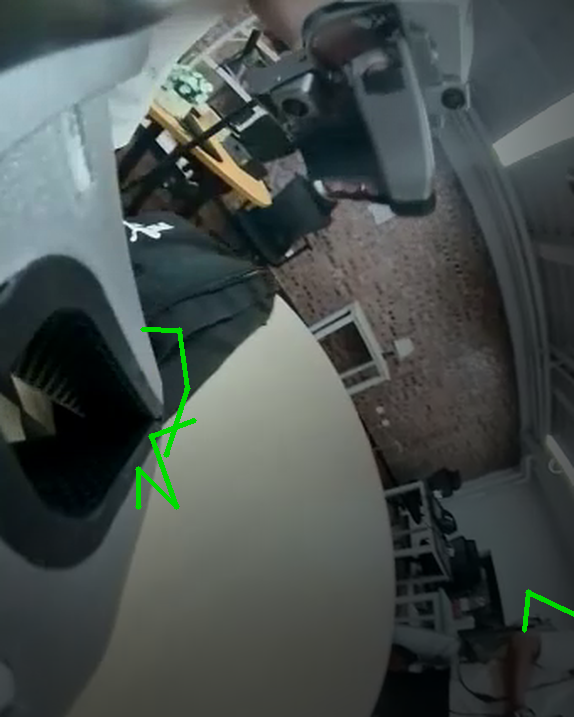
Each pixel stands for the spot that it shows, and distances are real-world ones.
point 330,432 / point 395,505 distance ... 3.79 meters
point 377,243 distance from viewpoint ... 2.73 meters
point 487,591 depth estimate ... 2.08 meters
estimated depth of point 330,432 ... 0.61 meters
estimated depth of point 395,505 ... 3.35 meters
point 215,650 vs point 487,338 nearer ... point 215,650
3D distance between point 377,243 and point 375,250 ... 0.07 meters
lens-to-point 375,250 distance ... 2.77 meters
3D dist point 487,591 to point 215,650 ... 4.59 meters
